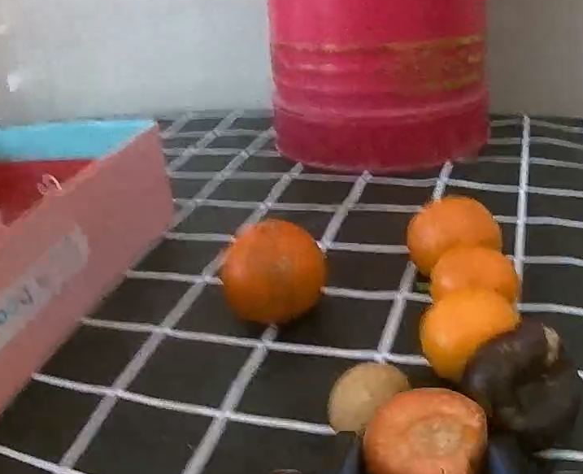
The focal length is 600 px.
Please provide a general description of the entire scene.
Several round orange items, a small tan item, a dark brown item and an orange piece resembling a carrot chunk rest on a black surface with white grid lines. A large pinkish-red cylindrical container stands behind them against a pale wall. Part of a pink box with a light blue edge is visible on the left.

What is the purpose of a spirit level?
A spirit level is used to check whether a surface is perfectly horizontal or vertical.

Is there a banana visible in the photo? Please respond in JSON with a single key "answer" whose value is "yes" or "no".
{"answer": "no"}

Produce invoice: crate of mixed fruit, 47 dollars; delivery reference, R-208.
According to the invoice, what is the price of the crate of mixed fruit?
The crate of mixed fruit costs 47 dollars.

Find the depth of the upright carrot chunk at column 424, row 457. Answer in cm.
11.5

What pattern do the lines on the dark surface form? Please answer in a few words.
A white grid.

